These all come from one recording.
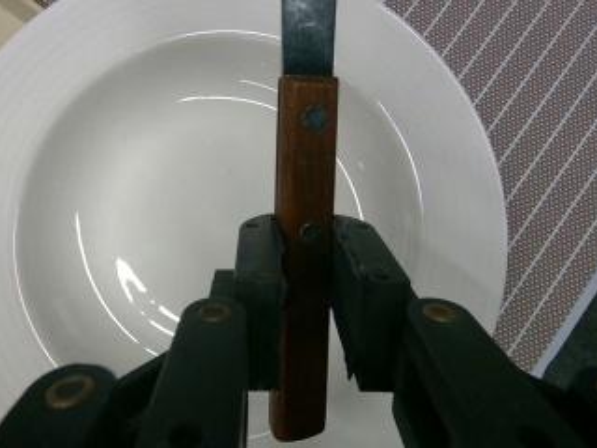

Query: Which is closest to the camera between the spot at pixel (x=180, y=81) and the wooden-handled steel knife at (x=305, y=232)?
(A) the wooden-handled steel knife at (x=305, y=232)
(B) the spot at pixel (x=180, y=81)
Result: (A) the wooden-handled steel knife at (x=305, y=232)
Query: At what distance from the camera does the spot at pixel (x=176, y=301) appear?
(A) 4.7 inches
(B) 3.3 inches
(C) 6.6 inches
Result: (C) 6.6 inches
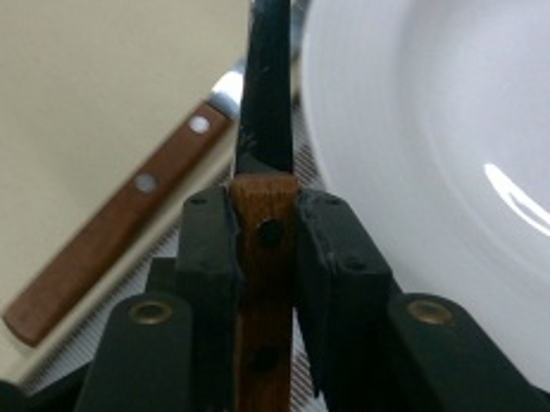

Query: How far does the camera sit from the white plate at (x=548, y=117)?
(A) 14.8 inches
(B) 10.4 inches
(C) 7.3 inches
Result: (C) 7.3 inches
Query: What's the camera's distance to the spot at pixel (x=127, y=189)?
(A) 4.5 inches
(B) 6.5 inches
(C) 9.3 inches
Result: (B) 6.5 inches
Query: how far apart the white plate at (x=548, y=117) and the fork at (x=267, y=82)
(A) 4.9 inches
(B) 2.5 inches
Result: (A) 4.9 inches
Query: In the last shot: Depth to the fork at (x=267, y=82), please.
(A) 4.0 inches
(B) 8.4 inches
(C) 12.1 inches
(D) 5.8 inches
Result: (A) 4.0 inches
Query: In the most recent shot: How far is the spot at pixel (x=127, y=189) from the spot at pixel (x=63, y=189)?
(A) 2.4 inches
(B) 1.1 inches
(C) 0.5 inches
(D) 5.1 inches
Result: (B) 1.1 inches
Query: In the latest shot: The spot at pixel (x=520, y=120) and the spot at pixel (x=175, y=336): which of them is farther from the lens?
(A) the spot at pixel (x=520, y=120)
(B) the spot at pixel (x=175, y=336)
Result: (A) the spot at pixel (x=520, y=120)
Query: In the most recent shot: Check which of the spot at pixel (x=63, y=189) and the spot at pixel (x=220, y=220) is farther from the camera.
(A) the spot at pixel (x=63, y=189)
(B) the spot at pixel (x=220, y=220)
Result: (A) the spot at pixel (x=63, y=189)
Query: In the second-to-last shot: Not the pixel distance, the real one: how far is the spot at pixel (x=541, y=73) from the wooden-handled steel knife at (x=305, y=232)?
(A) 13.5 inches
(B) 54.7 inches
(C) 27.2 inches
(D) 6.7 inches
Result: (D) 6.7 inches
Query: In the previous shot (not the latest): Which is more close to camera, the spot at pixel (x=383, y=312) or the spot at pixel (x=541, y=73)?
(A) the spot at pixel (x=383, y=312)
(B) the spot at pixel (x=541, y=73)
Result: (A) the spot at pixel (x=383, y=312)
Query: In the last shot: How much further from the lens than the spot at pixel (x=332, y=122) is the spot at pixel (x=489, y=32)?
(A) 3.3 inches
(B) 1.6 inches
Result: (B) 1.6 inches
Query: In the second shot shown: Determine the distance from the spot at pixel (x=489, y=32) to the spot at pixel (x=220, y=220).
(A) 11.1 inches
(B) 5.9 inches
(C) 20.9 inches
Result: (B) 5.9 inches
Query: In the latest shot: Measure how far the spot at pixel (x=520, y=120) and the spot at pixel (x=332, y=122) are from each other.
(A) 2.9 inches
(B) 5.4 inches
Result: (A) 2.9 inches
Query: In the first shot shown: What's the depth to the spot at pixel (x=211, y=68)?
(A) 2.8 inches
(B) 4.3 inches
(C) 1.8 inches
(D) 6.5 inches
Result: (D) 6.5 inches
